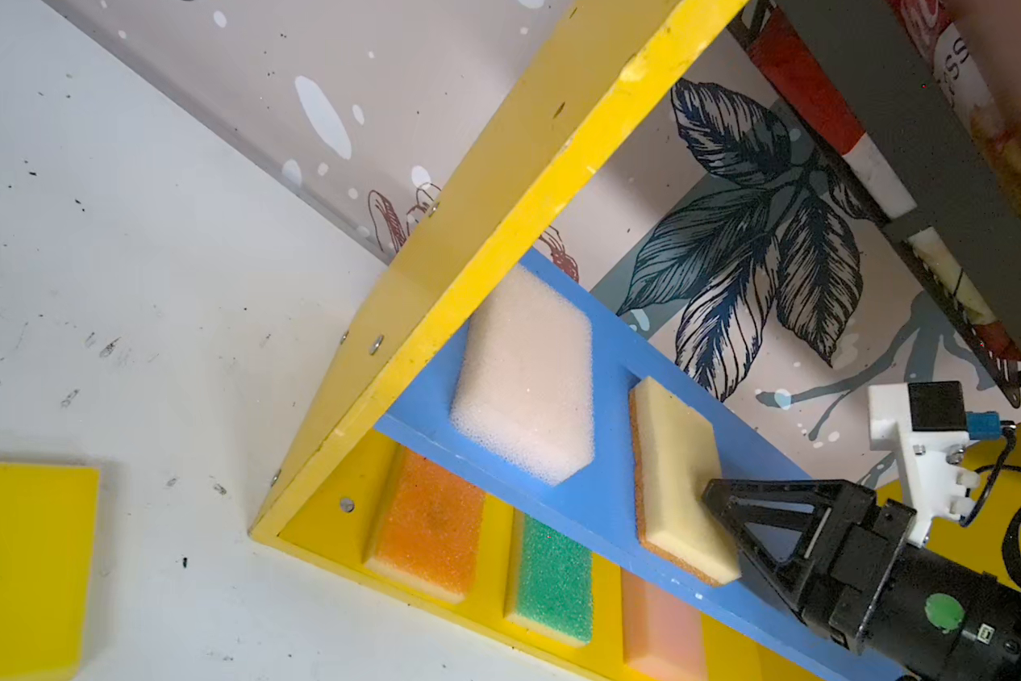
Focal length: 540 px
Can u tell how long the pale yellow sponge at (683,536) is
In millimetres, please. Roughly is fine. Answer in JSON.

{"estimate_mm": 124}

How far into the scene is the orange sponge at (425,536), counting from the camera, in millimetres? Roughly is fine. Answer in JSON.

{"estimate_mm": 353}

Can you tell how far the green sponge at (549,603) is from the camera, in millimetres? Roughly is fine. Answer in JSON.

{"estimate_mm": 396}

